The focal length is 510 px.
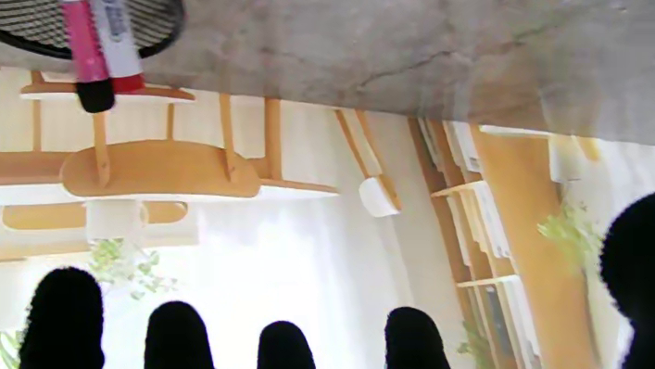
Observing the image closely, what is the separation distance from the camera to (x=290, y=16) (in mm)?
394

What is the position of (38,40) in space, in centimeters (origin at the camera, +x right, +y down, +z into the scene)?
(-13.3, -6.6, 23.0)

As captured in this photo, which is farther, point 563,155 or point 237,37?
point 563,155

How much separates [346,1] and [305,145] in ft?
0.67

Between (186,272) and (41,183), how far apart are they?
0.14 meters

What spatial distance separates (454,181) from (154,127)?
1.202 ft

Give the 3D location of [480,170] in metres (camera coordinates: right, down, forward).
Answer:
(0.204, -0.019, 0.677)

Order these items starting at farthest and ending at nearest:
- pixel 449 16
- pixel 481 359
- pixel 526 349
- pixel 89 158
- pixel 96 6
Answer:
pixel 526 349 > pixel 481 359 > pixel 89 158 > pixel 449 16 > pixel 96 6

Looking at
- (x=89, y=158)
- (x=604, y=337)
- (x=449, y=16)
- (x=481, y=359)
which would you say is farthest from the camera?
(x=604, y=337)

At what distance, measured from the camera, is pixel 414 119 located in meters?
0.66

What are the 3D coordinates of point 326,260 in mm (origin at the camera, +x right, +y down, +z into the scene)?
(-1, 75, 504)

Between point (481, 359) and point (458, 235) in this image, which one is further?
point (458, 235)

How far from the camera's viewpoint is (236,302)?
44.3 cm

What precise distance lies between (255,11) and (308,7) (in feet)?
0.13

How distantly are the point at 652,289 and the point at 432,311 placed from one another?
0.50m

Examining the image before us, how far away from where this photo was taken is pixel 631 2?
16.01 inches

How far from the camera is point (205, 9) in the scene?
377 millimetres

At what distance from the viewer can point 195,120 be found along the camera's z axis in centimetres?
50.5

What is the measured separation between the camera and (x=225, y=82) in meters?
0.51

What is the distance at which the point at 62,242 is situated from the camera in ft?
1.33

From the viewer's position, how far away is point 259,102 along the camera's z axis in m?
0.55

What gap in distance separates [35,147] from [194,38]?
0.17m
